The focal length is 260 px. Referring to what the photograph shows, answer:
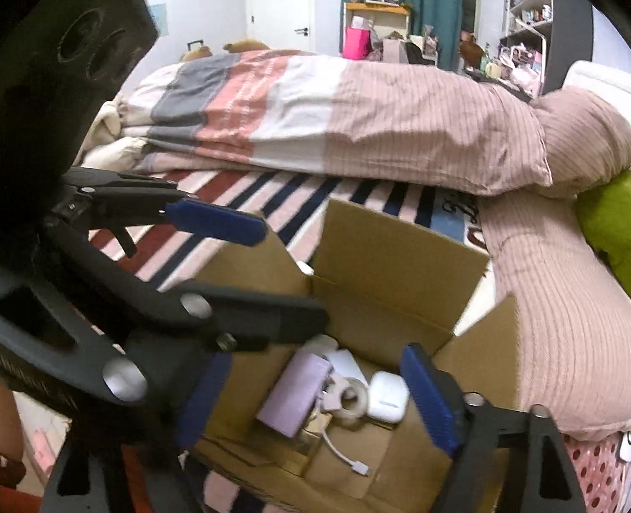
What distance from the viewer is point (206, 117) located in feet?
1.725

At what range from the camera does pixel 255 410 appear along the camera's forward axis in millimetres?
198

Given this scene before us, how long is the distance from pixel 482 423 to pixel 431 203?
1.634ft

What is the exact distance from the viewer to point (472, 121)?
0.349 meters

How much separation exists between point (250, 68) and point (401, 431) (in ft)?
2.599

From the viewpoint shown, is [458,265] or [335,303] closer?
[458,265]

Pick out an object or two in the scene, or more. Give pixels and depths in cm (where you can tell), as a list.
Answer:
- tape roll (352, 397): 22.1 cm
- white cable (358, 467)
- white earbud case (388, 395): 22.2 cm
- lilac power bank (293, 395): 21.3 cm

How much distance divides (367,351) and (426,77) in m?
0.536

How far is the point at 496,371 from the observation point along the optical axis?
10.6 centimetres

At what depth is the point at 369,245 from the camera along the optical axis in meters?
0.190

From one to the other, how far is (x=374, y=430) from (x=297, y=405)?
0.085 metres

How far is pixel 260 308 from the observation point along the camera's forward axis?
0.263 feet

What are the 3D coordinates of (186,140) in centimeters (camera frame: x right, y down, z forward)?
(-31.8, -29.4, 54.8)

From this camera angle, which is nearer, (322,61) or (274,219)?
(274,219)

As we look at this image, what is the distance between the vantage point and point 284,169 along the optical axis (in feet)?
1.705

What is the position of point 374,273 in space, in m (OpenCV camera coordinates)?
(0.045, 0.013, 0.197)

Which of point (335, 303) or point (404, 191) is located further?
point (404, 191)

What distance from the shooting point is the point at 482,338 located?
13.9 cm
